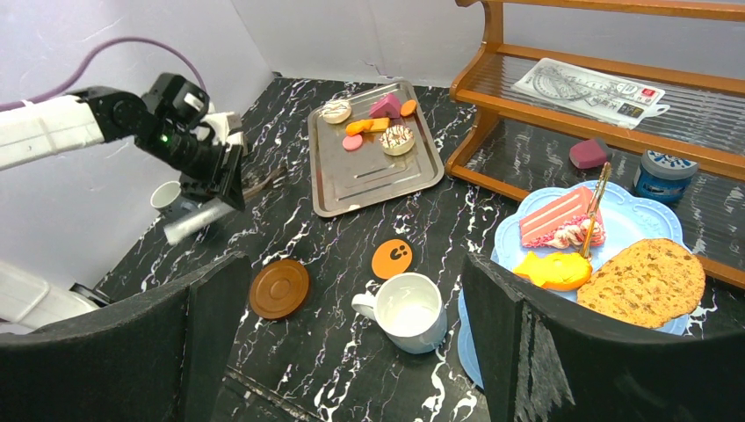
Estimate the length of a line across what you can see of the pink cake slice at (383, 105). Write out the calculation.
True span ≈ 6.2 cm
Edges: (372, 105), (401, 105)
Span in pixels = 401 - 372 = 29 px
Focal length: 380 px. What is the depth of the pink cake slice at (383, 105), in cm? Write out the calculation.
Distance = focal length × true span / span in pixels = 380 × 6.2 / 29 = 81.2 cm
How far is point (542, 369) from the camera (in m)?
0.081
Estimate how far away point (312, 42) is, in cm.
96.5
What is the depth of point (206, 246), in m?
0.774
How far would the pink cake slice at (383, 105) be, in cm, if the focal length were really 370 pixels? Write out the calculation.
Distance = focal length × true span / span in pixels = 370 × 6.2 / 29 = 79.1 cm
